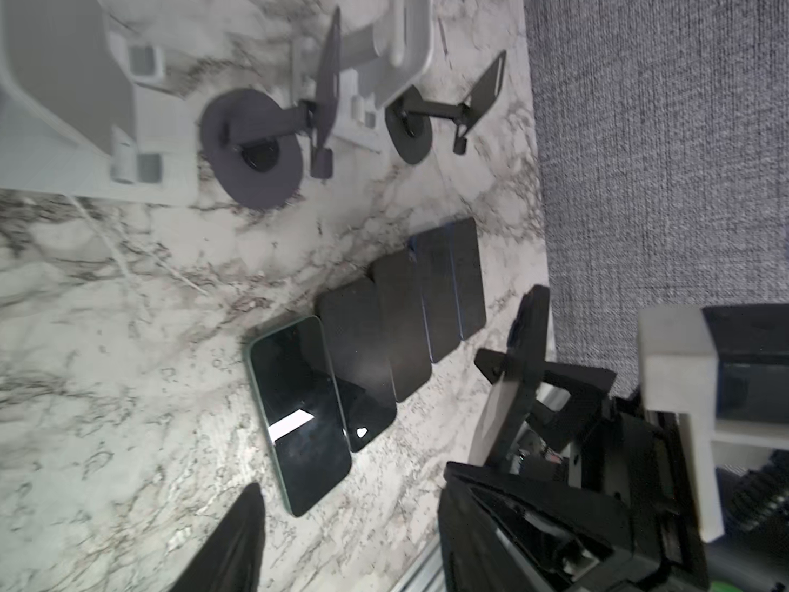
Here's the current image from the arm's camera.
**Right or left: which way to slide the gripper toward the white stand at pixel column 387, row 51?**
right

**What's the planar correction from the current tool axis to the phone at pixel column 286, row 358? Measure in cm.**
left: 4.7, down: 8.3

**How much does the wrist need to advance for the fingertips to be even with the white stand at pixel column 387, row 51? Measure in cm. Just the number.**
24.1

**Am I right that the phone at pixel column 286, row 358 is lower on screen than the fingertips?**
no

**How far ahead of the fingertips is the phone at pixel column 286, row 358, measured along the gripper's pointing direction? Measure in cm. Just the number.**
17.7

